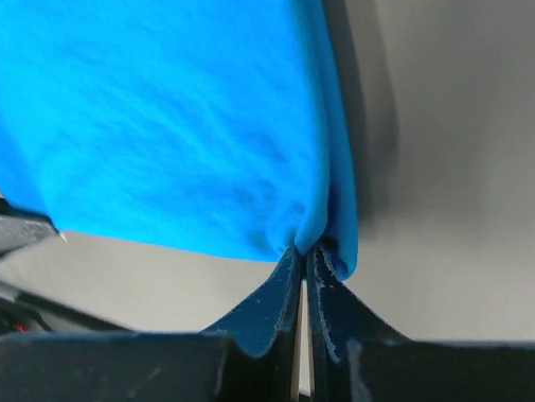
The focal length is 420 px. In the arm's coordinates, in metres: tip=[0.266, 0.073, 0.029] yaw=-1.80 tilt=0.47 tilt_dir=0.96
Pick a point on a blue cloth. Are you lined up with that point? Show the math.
Blue cloth: pixel (159, 98)
Where the gripper would land: (329, 216)
Error right in the picture ≈ -0.065 m
Error up in the picture ≈ 0.040 m
Picture right, in the arm's axes = (cos(yaw), sin(yaw)) = (cos(-1.80), sin(-1.80)) = (-0.227, -0.974)
Picture up, in the arm's axes = (-sin(yaw), cos(yaw)) = (0.974, -0.227)
Move = error right × picture right + error up × picture up = -0.065 × (-0.227, -0.974) + 0.040 × (0.974, -0.227) = (0.054, 0.054) m
Target = tip + move = (0.266, 0.073) + (0.054, 0.054) = (0.320, 0.127) m
Distance to move = √(0.054² + 0.054²) = 0.076 m
Lined up (within 0.02 m)? 0.076 ≥ 0.02, so no
